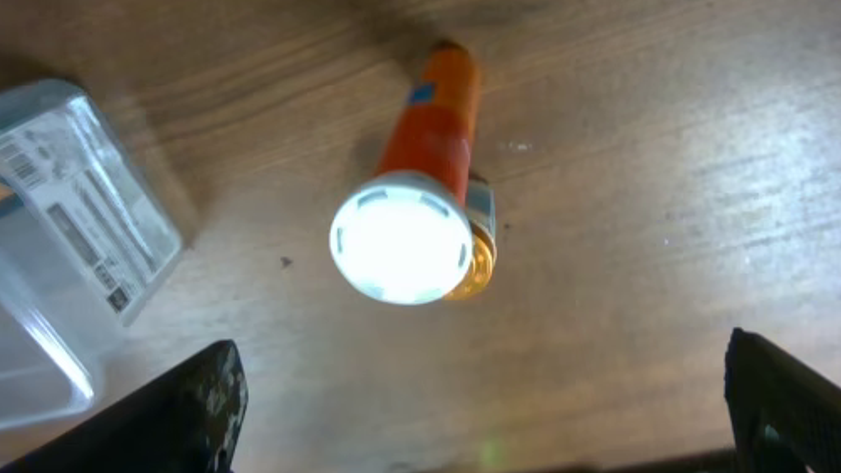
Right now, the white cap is 4 centimetres from the gripper tips.
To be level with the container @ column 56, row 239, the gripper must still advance 11 centimetres.
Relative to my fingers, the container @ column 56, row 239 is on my left.
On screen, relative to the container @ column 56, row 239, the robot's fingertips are lower.
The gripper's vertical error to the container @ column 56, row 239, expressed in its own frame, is 4 centimetres down.
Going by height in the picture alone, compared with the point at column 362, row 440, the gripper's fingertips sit higher.
